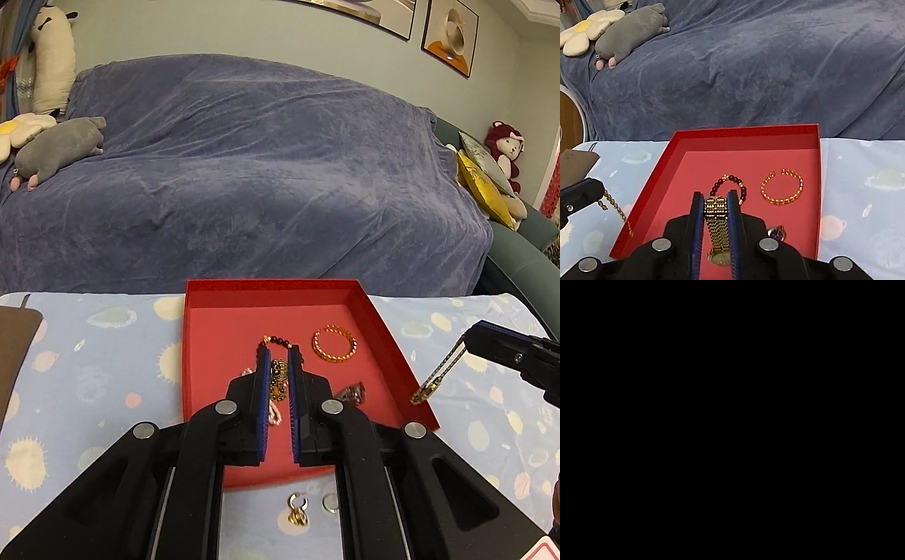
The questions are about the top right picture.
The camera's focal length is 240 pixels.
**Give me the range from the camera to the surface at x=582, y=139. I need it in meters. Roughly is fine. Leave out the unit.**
1.11

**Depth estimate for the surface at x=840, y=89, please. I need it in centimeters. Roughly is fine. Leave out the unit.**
69

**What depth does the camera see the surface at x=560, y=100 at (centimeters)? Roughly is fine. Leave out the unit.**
97

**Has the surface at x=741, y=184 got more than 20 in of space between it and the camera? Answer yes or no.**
No.

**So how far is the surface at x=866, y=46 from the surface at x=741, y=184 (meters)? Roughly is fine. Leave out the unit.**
0.59

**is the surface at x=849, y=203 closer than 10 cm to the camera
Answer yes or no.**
No.

